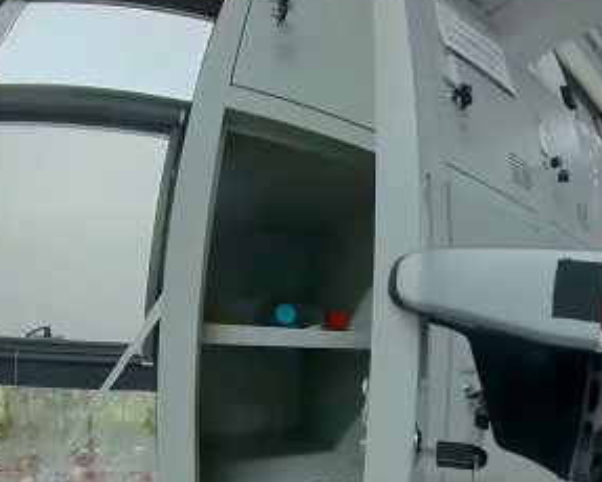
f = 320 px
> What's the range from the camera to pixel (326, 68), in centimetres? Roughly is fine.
39
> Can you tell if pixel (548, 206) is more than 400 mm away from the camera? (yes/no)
yes
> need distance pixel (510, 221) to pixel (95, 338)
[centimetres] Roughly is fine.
115
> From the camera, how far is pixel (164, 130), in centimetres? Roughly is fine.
110
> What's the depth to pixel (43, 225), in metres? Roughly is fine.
0.93
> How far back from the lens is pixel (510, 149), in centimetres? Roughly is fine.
52
